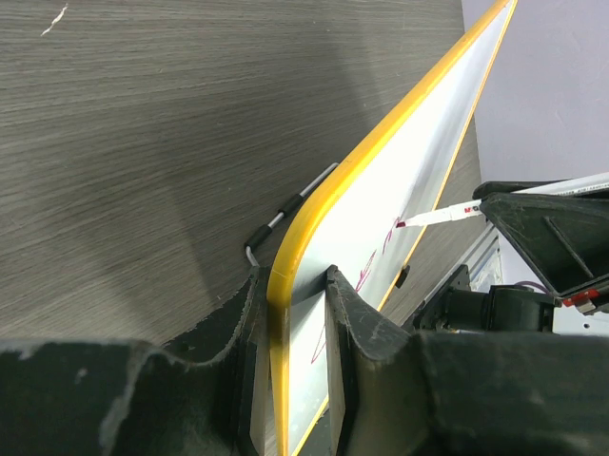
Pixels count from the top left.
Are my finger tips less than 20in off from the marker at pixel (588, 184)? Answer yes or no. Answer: Yes.
